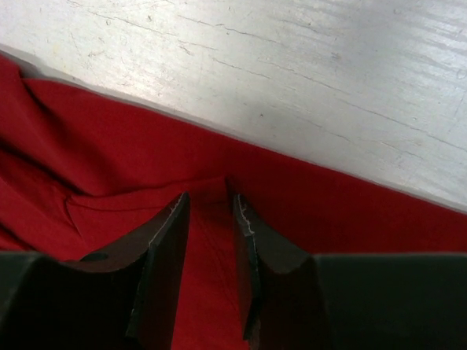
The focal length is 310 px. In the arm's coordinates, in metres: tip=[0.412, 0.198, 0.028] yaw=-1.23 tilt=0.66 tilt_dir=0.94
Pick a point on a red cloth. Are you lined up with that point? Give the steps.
Red cloth: pixel (74, 165)
Spot straight below the gripper: (214, 196)
Offset right in the image ≈ -0.085 m
Offset up in the image ≈ 0.006 m
Image right, in the arm's axes = (cos(yaw), sin(yaw)) = (cos(-1.23), sin(-1.23)) = (0.334, -0.942)
Image up, in the arm's axes = (-sin(yaw), cos(yaw)) = (0.942, 0.334)
Move = offset right · image right + offset up · image up = -0.085 · (0.334, -0.942) + 0.006 · (0.942, 0.334) = (-0.023, 0.082) m
New position = tip + move = (0.412, 0.198) + (-0.023, 0.082) = (0.389, 0.280) m
Length of the move = √((-0.023)² + 0.082²) = 0.085 m
Lined up (within 0.02 m)? 0.085 ≥ 0.02, so no
